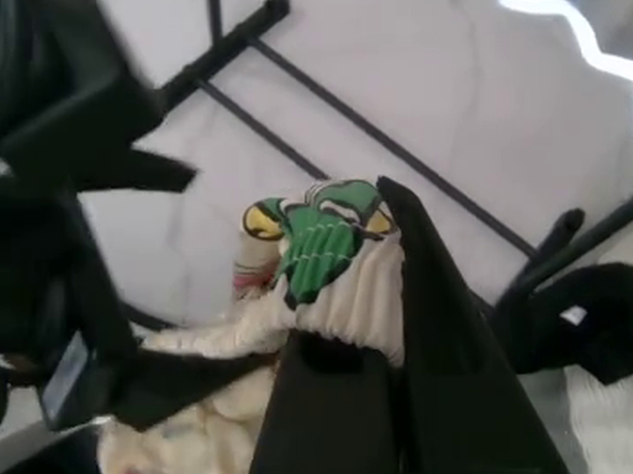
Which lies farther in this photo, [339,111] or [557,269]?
[339,111]

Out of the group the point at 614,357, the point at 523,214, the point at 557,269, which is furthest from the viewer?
the point at 523,214

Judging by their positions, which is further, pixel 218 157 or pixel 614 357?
pixel 218 157

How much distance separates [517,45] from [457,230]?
46.7cm

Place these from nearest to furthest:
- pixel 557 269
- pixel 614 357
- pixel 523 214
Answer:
pixel 614 357, pixel 557 269, pixel 523 214

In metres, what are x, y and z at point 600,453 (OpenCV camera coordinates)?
(0.286, 0.218, 0.586)

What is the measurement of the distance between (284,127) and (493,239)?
44.1cm

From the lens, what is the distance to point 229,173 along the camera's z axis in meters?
1.049

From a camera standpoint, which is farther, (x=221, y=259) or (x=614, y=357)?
(x=221, y=259)

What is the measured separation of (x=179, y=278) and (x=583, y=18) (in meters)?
1.038

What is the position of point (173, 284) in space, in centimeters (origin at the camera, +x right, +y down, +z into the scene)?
(-23.8, 7.8, 97.0)

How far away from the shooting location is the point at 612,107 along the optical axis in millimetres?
1184

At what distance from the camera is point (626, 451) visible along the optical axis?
543 millimetres

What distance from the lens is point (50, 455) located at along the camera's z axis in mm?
632

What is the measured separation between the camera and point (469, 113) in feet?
3.758

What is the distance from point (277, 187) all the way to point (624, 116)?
744 millimetres

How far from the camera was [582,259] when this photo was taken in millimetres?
815

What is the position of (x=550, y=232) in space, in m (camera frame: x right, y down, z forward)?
(0.432, -0.009, 1.064)

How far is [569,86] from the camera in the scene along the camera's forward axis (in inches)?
46.92

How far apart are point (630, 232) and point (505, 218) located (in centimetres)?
42.0

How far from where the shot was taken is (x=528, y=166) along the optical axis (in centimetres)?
111.5

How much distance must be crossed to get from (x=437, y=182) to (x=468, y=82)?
9.78 inches

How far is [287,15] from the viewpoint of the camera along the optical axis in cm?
118.5
